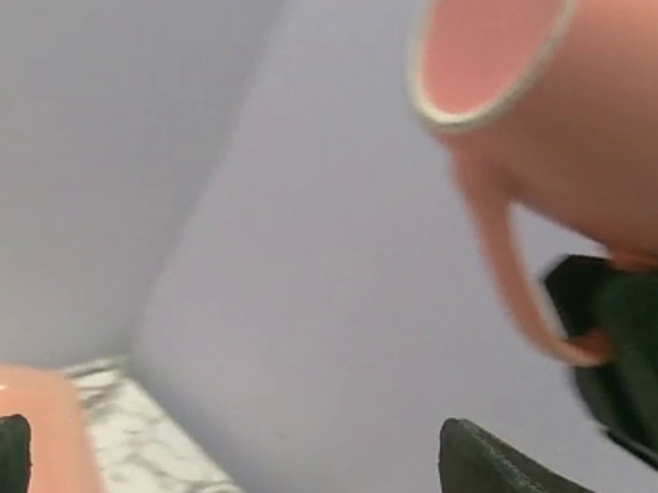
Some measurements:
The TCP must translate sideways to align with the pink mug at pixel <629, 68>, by 0.085 metres right.
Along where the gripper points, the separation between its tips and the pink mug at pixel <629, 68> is 0.062 metres.
